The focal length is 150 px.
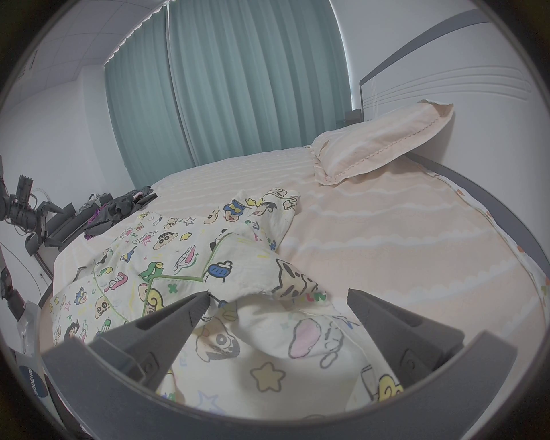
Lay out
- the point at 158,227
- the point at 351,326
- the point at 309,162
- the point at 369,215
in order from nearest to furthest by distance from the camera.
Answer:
1. the point at 351,326
2. the point at 369,215
3. the point at 158,227
4. the point at 309,162

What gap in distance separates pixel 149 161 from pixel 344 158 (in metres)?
2.550

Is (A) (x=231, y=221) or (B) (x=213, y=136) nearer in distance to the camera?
(A) (x=231, y=221)

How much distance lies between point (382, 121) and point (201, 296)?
1.672 ft

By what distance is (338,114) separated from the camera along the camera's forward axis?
1156mm

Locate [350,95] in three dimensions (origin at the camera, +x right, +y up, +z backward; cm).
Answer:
(69.2, 113.2, -100.7)

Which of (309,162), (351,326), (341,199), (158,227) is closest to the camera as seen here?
(351,326)

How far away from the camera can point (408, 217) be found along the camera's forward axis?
0.179m

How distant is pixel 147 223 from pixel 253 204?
0.305m

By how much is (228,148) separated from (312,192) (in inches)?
57.73

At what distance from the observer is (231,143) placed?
1.413 m

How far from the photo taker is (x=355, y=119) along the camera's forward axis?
93.3 cm

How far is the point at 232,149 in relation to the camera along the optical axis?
1455 millimetres

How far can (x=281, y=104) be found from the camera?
114.9 cm

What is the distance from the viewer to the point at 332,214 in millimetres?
229

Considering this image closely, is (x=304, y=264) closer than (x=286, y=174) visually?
Yes

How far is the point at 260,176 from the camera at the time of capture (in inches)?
18.83

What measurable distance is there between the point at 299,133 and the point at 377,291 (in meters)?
1.476

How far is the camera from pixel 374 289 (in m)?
0.115

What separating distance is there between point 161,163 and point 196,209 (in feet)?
6.819

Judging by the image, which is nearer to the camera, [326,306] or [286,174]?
[326,306]

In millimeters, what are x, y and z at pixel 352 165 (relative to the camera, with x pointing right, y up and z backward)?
(191, 134, -328)

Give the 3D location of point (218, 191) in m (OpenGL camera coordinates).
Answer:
(-0.169, 0.087, -0.428)
